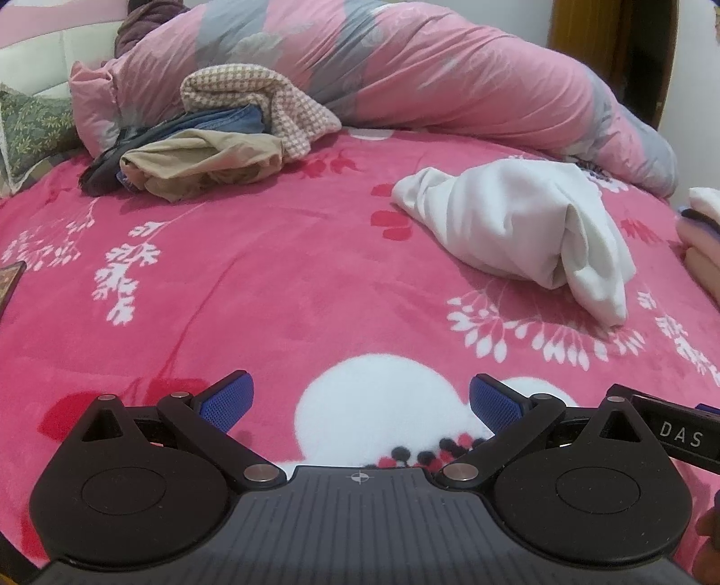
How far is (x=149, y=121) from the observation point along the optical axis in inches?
20.26

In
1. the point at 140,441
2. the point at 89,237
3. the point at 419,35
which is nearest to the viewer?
the point at 140,441

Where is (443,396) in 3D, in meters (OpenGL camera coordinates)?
(0.053, -0.064, -0.211)

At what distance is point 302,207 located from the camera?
0.388m

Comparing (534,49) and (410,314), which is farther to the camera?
(534,49)

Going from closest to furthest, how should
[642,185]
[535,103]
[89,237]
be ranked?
[89,237]
[535,103]
[642,185]

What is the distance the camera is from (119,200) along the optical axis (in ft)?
1.247

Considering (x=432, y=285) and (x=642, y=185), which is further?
(x=642, y=185)

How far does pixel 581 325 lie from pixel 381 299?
19.0 centimetres

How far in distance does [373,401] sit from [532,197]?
0.199 m

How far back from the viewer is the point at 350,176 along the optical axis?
0.473 metres

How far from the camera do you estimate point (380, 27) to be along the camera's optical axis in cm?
48.5

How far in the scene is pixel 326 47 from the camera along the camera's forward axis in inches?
19.37

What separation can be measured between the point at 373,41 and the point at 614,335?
1.989ft

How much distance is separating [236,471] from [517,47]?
81.8 cm

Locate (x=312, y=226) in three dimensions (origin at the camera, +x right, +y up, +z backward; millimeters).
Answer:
(-52, 76, -355)

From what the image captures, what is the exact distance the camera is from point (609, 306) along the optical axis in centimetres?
23.2

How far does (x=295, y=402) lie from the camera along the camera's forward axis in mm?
195

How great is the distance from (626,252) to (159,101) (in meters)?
0.784

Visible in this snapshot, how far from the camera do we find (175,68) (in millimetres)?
436

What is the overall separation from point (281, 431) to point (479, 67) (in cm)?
69.2

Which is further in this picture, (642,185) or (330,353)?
(642,185)

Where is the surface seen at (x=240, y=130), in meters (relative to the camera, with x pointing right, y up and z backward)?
(-0.165, 0.229, -0.403)
